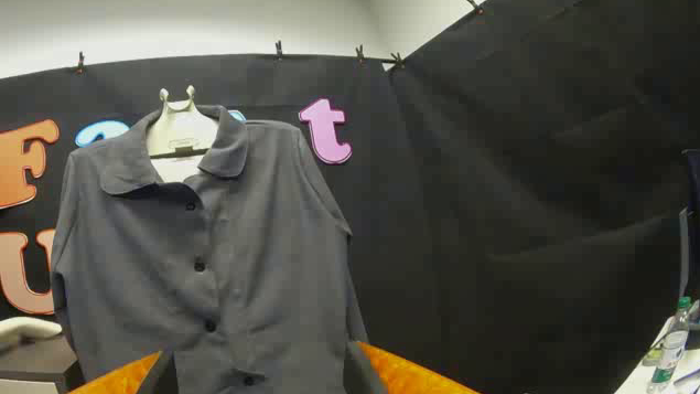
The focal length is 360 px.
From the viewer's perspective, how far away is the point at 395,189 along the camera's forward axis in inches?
54.91

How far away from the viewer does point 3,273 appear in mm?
777

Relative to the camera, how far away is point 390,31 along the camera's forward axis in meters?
2.087

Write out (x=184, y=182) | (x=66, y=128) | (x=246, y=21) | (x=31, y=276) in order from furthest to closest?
(x=246, y=21), (x=66, y=128), (x=31, y=276), (x=184, y=182)

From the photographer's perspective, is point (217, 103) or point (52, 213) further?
point (217, 103)

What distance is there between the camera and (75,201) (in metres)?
0.423

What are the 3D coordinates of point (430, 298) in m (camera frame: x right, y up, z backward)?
(0.325, -0.433, -1.317)

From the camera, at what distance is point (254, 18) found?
1.704 metres

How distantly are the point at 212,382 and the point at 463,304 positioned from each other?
1.083 m

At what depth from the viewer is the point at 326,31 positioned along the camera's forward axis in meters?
1.889

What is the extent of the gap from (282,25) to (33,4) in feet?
4.777

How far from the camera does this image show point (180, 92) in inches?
47.92

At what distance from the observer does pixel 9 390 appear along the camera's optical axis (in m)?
0.262

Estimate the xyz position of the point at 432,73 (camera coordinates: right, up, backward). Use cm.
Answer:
(38.3, 59.8, -145.6)

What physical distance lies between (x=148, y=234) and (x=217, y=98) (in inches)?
37.39

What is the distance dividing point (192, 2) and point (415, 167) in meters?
1.519

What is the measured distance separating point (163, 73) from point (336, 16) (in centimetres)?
126.4

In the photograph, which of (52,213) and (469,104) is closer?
(52,213)

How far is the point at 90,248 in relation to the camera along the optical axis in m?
0.409

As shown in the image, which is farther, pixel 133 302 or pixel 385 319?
pixel 385 319

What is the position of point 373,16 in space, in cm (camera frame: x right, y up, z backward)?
(23.8, 140.2, -219.4)

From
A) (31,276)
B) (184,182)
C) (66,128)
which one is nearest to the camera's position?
(184,182)

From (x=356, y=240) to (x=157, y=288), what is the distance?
88.4cm
